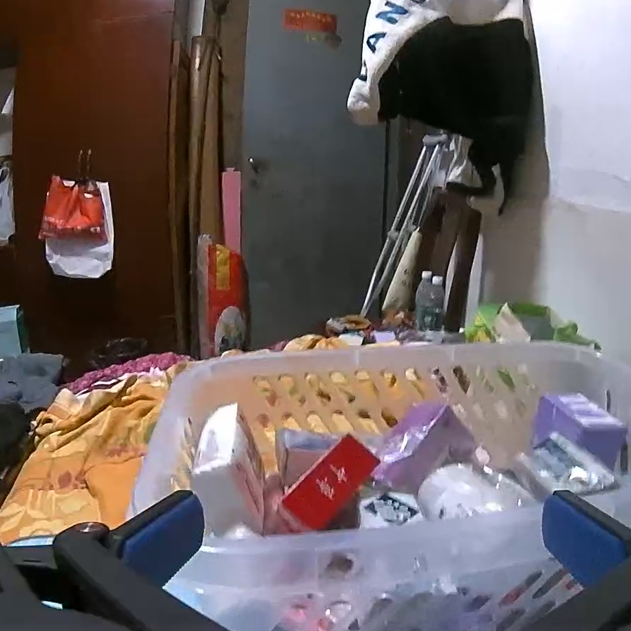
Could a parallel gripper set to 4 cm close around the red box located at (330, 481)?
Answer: Yes
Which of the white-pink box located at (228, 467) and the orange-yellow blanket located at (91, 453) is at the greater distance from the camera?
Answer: The orange-yellow blanket
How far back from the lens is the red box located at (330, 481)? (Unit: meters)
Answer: 0.250 m
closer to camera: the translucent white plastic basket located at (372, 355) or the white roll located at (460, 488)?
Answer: The white roll
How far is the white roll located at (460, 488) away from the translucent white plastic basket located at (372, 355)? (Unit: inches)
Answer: 4.3 in
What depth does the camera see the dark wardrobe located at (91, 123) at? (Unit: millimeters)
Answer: 1874 mm
